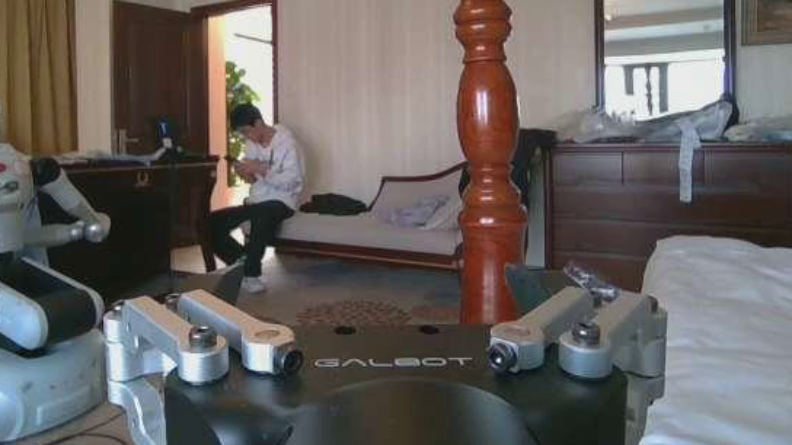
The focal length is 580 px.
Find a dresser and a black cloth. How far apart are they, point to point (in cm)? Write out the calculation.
Dresser: pixel (612, 194), depth ≈ 300.1 cm
Black cloth: pixel (265, 215), depth ≈ 365.5 cm
Offset across the image ≈ 191.6 cm
Depth offset = 365.5 − 300.1 = 65.4 cm
Total distance = √(offset across the image² + depth offset²) = √(191.6² + 65.4²) = 202.5 cm
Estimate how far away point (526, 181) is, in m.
2.907
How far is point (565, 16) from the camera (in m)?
3.535
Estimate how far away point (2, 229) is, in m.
1.971
